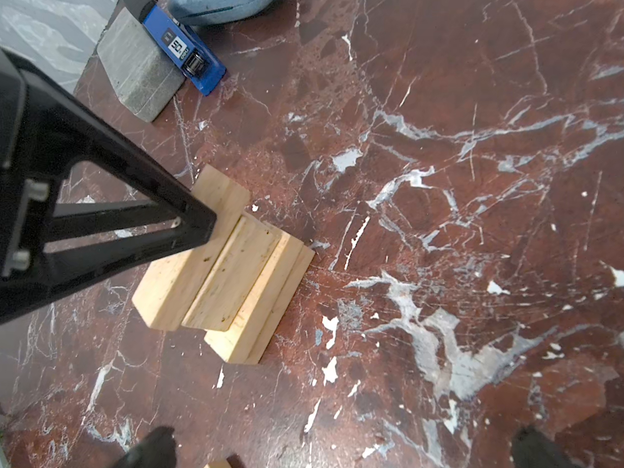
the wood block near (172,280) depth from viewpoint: 159 mm.
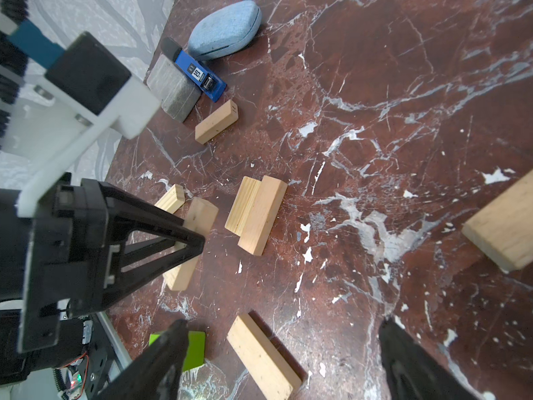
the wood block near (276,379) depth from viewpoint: 179 mm.
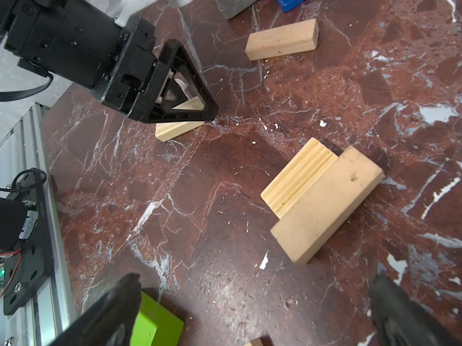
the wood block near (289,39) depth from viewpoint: 250 mm.
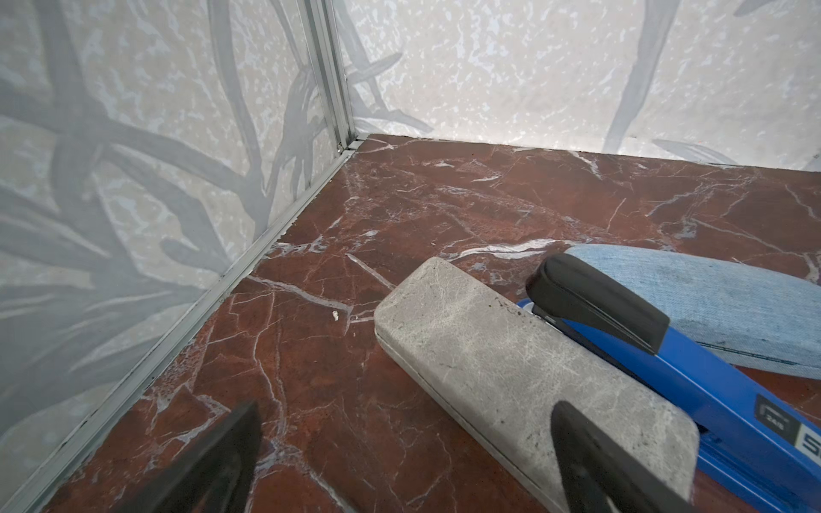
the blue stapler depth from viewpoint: 125 mm.
